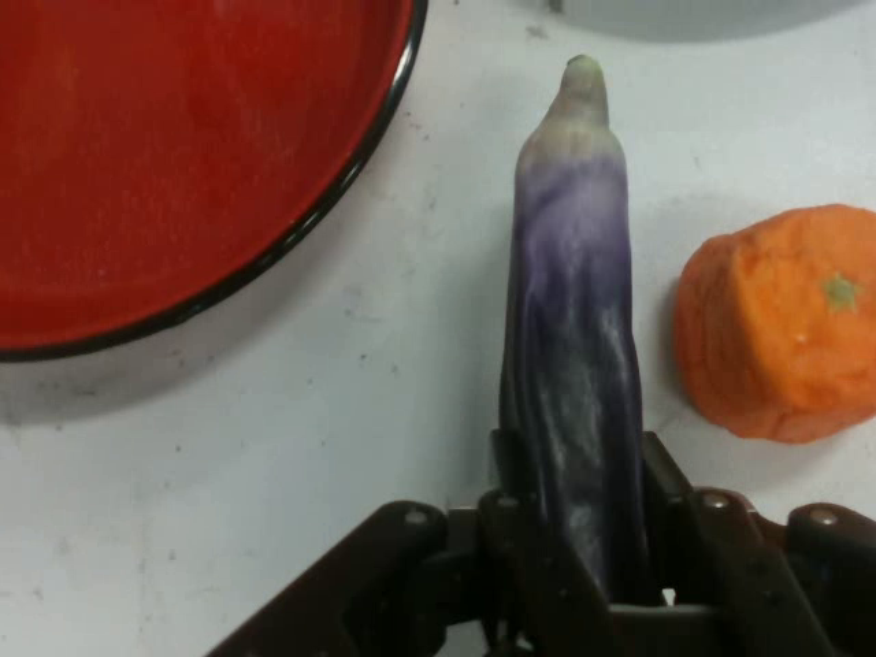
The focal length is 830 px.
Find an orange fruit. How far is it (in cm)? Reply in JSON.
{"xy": [779, 320], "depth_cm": 19.9}
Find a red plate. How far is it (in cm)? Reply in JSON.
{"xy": [166, 151], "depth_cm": 28.1}
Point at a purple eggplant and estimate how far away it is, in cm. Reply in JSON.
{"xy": [575, 341], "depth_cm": 16.8}
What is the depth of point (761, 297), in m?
0.201
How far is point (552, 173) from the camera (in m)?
0.180
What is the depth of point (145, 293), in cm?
26.6
